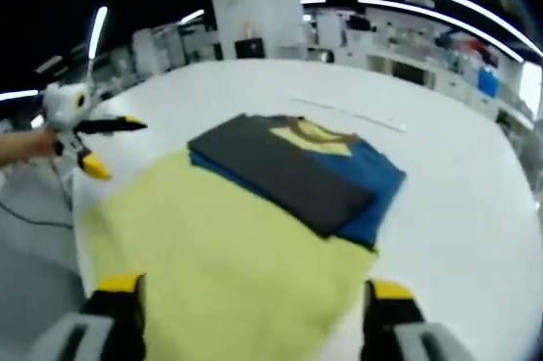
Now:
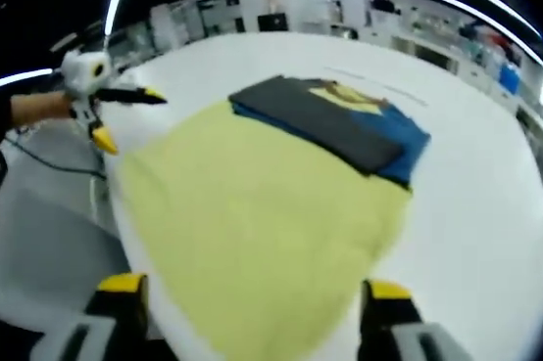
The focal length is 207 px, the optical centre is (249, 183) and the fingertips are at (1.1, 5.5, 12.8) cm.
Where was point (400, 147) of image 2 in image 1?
[368, 195]
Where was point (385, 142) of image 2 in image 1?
[350, 191]
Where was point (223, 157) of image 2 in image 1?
[175, 218]
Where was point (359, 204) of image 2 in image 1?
[312, 275]
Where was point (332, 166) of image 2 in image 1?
[287, 228]
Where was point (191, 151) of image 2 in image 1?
[147, 210]
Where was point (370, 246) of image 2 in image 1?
[322, 322]
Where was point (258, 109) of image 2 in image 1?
[214, 159]
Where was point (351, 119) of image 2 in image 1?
[313, 165]
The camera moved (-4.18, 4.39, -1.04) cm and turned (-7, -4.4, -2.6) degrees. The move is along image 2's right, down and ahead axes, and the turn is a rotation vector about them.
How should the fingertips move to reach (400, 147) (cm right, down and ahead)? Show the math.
Same point in image 1: (368, 195)
Lens distortion: too large to triangulate
Estimated depth ~ 21.8 cm
Right of the camera ~ 20.0 cm
Down from the camera ~ -4.8 cm
From the fingertips = (right, down, depth) - fingertips = (20.0, -4.8, 21.8) - (1.1, 5.5, 12.8) = (18.9, -10.3, 9.0) cm
Between the fingers? no
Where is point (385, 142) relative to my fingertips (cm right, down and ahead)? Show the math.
Same point in image 1: (350, 191)
Lens distortion: too large to triangulate
Estimated depth ~ 22.9 cm
Right of the camera ~ 18.2 cm
Down from the camera ~ -5.5 cm
From the fingertips = (right, down, depth) - fingertips = (18.2, -5.5, 22.9) - (1.1, 5.5, 12.8) = (17.1, -11.0, 10.1) cm
Between the fingers? no
